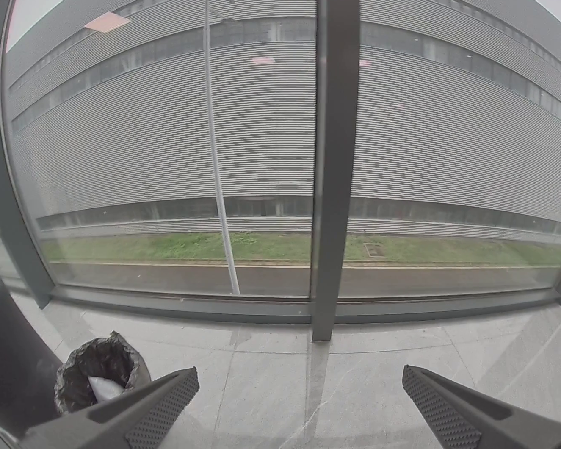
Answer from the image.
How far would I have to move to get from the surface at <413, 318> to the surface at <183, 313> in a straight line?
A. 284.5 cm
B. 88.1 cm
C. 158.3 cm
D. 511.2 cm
B. 88.1 cm
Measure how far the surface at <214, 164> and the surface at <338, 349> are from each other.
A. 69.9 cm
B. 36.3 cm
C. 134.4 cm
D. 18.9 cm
A. 69.9 cm
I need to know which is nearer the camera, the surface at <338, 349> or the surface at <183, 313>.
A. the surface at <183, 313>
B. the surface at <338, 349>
B. the surface at <338, 349>
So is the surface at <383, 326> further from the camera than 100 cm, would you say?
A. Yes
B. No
B. No
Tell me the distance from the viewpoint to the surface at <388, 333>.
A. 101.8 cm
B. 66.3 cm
B. 66.3 cm
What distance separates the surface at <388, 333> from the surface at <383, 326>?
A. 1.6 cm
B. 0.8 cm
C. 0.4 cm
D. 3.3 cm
D. 3.3 cm
